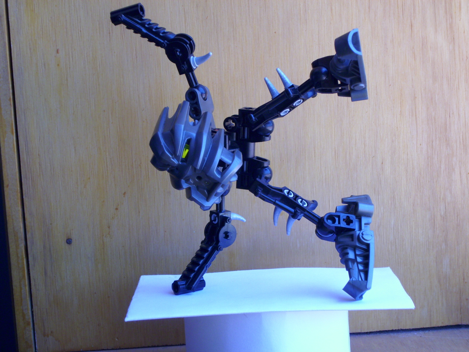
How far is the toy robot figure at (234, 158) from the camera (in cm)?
52.2
